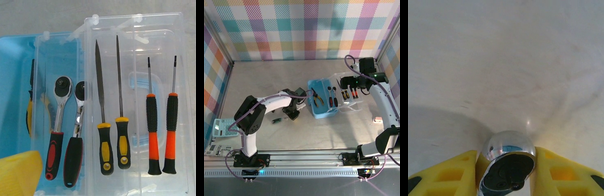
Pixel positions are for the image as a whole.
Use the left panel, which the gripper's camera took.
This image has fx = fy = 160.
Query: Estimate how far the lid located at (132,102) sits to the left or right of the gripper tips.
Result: 1.0 inches to the right
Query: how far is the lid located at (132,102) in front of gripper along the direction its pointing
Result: roughly 8.4 inches
